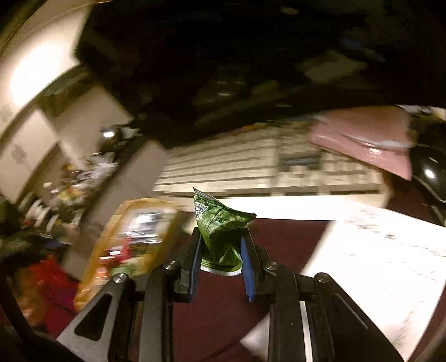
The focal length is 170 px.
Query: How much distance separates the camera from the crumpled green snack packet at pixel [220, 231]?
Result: Somewhere near 0.103 m.
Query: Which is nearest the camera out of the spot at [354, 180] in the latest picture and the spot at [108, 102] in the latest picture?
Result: the spot at [354, 180] in the latest picture
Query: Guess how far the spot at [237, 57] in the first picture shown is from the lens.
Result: I'd say 0.201 m.
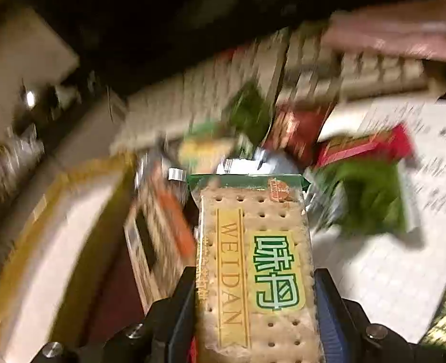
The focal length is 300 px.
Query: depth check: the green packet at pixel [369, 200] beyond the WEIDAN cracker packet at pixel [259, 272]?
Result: Yep
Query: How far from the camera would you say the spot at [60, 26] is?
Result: 0.383 m, roughly.
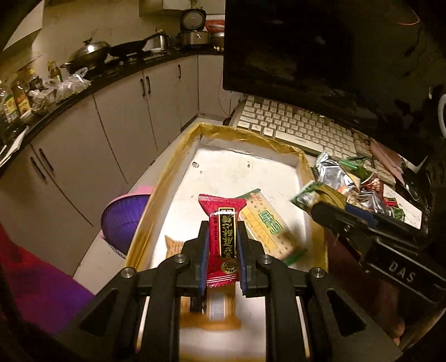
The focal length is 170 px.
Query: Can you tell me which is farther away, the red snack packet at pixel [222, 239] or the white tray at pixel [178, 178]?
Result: My answer is the white tray.
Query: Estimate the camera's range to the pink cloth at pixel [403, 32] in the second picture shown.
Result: The pink cloth at pixel [403, 32] in the second picture shown sits about 0.184 m away.
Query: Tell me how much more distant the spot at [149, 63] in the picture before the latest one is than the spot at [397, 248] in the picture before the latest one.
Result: 0.292 m behind.
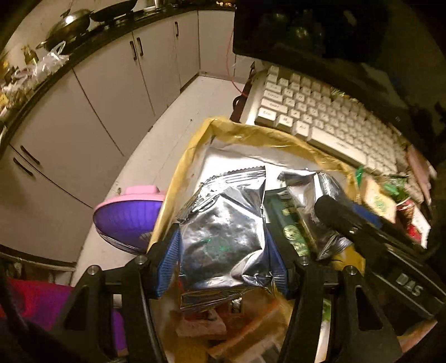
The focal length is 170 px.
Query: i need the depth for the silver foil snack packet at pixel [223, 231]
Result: That's 0.101 m.
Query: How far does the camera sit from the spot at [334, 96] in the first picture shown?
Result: About 0.193 m.
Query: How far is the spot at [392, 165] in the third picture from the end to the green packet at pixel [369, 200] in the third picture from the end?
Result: Close to 0.028 m.
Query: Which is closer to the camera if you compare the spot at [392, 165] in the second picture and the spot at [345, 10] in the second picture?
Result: The spot at [392, 165] in the second picture, it seems.
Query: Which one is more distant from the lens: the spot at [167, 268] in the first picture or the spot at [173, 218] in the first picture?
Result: The spot at [173, 218] in the first picture is more distant.
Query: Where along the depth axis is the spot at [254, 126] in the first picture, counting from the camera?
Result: 0.302 m from the camera.
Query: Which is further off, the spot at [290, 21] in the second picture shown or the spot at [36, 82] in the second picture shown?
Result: The spot at [36, 82] in the second picture shown is further away.
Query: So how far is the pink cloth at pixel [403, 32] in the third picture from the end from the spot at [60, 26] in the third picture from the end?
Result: Straight line: 0.477 m.
